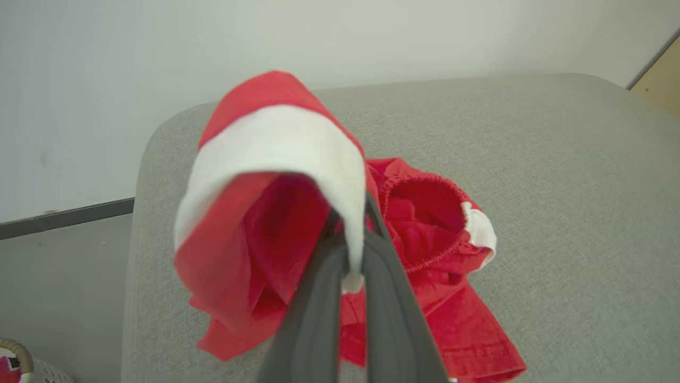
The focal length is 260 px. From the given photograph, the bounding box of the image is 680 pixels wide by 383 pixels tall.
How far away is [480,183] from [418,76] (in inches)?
13.91

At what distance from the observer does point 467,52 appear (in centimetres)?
52.8

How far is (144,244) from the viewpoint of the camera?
0.217 m

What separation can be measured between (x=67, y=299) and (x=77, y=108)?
32.4 cm

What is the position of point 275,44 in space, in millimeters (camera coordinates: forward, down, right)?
(415, -233, -103)

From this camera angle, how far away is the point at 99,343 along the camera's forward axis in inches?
15.87

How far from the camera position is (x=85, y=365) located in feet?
1.258

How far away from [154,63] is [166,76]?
2.4cm

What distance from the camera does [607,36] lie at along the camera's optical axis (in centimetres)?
60.3

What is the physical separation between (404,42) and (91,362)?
741 mm

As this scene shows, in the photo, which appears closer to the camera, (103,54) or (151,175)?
(151,175)

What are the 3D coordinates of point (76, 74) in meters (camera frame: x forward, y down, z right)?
(0.361, -0.168, -0.383)

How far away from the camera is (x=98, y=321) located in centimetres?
42.1

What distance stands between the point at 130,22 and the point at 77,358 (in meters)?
0.505

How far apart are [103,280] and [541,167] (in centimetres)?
70.4

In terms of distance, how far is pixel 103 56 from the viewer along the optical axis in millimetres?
355

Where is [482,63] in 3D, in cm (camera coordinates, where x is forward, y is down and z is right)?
(56.1, -27.4, 30.3)

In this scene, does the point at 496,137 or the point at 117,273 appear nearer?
the point at 496,137

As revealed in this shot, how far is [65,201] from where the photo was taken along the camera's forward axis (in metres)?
0.529

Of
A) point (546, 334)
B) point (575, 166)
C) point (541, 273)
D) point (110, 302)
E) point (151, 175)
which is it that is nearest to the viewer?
point (546, 334)

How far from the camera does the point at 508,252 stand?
0.750 ft

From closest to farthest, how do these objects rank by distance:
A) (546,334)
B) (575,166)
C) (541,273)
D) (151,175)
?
1. (546,334)
2. (541,273)
3. (151,175)
4. (575,166)

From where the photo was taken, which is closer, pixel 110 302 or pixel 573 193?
pixel 573 193
